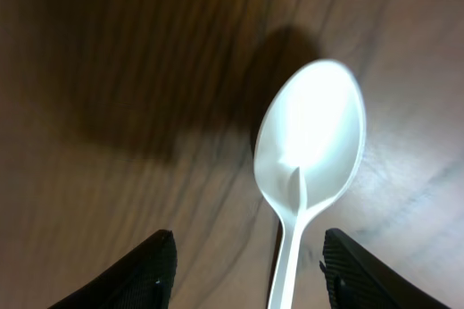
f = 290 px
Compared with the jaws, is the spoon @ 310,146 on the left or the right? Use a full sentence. The spoon @ 310,146 lies to the gripper's right.
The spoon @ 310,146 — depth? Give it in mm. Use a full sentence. By my estimate, the spoon @ 310,146 is 108 mm from the camera.
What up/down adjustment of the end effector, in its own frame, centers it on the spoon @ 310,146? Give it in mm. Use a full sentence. In the wrist camera image, the vertical offset of the spoon @ 310,146 from the gripper's pointing line is 26 mm up.
